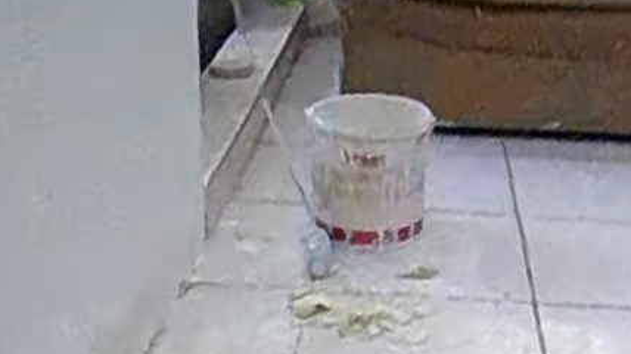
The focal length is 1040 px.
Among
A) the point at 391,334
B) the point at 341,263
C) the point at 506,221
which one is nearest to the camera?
the point at 391,334

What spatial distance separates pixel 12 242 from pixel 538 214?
0.810 metres

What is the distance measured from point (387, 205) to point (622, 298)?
0.362 metres

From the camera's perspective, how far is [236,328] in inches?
51.06

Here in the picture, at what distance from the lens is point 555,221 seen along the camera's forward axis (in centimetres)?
161.1

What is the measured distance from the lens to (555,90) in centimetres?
187.3

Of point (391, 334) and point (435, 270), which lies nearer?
point (391, 334)

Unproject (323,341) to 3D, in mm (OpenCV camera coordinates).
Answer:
(10, 203, 1281)

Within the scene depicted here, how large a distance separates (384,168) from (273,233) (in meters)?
0.190

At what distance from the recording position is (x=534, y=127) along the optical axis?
6.171 ft

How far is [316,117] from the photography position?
1.460 m

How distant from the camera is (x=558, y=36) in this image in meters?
1.819

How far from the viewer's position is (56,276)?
5.797 feet

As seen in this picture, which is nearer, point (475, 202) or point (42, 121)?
point (42, 121)

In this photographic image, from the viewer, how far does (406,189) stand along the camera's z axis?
5.074ft

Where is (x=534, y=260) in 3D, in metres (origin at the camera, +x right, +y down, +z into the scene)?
(0.322, 0.123, 1.509)

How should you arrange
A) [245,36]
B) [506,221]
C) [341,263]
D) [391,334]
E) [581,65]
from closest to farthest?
[391,334], [341,263], [506,221], [581,65], [245,36]

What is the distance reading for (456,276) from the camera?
1.448m

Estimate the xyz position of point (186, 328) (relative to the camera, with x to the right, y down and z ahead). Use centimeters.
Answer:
(-16.5, 19.4, 134.1)

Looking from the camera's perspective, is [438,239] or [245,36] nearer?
[438,239]

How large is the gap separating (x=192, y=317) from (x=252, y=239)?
7.72 inches

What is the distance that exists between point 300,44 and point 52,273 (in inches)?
39.85

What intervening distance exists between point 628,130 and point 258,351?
3.210ft
